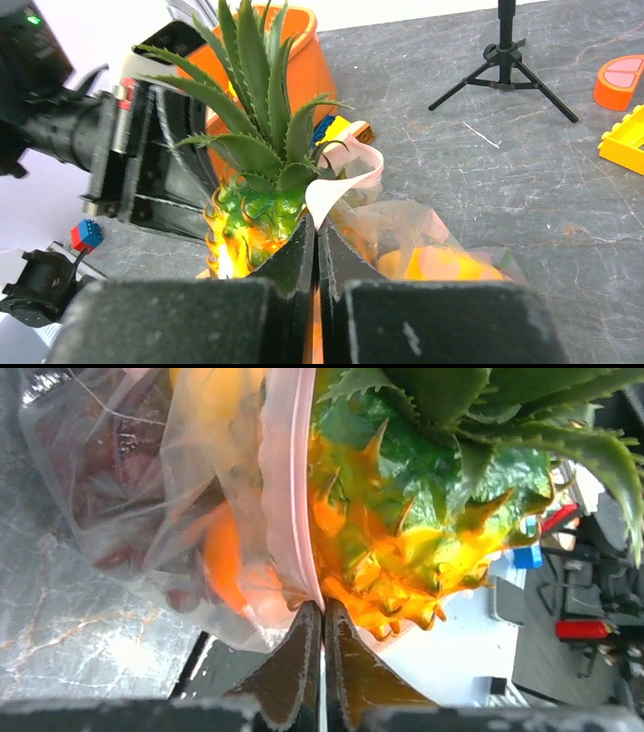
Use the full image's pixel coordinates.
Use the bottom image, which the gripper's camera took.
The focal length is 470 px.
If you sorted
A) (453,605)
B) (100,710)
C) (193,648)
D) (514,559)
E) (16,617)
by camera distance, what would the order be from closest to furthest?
(100,710), (16,617), (193,648), (453,605), (514,559)

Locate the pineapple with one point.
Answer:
(404,518)

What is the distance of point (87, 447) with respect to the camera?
25.2cm

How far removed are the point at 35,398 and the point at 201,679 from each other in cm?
21.0

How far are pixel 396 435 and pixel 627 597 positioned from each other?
3961mm

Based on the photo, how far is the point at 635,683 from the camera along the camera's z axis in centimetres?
366.7

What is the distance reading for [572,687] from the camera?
3.945m

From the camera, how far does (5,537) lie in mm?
259

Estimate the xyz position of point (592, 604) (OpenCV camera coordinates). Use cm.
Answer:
(222.4, 44.2, 379.8)

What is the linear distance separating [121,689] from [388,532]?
243 mm

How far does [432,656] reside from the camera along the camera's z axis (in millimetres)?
605

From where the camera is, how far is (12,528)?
0.261m

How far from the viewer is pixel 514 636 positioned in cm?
84.2

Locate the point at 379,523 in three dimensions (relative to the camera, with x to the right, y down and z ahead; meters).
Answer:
(0.016, -0.007, 0.128)

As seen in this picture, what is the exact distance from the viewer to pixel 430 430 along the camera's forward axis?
12.3 centimetres

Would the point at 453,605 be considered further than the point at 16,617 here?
Yes

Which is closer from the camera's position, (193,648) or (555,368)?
(555,368)

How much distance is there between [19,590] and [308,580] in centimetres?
20.6
